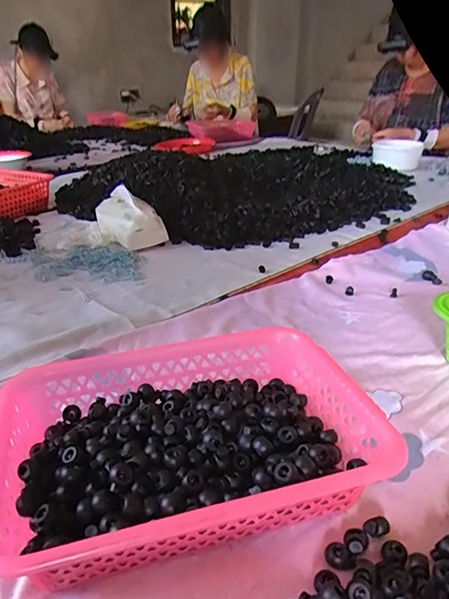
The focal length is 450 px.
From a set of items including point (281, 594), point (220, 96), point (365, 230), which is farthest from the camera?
point (220, 96)

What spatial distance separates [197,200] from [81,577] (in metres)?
0.806

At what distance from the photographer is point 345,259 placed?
2.636 feet

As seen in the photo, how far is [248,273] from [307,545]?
51.8 centimetres

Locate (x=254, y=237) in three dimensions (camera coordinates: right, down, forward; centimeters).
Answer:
(5.9, -12.2, 93.0)

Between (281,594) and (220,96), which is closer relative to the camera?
(281,594)

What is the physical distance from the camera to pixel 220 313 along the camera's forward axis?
2.198ft

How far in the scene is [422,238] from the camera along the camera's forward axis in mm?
941

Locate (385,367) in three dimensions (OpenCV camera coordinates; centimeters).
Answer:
(19.3, 8.3, 55.0)

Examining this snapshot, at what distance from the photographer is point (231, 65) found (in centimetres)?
224.1

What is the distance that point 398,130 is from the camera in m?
1.805

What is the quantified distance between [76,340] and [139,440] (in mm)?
268

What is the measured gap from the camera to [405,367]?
1.802ft

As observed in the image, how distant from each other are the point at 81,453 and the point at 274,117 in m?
2.491

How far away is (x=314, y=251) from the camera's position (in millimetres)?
898

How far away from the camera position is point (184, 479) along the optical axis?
1.095 ft

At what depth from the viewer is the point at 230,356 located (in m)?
0.477

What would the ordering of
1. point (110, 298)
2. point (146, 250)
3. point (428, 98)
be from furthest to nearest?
1. point (428, 98)
2. point (146, 250)
3. point (110, 298)

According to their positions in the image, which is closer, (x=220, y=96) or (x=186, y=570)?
(x=186, y=570)

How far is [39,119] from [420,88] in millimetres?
1848

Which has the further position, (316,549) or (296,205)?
(296,205)

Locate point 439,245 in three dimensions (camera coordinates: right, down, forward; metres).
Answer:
(0.412, -0.100, 0.911)

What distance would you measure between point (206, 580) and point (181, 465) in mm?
83
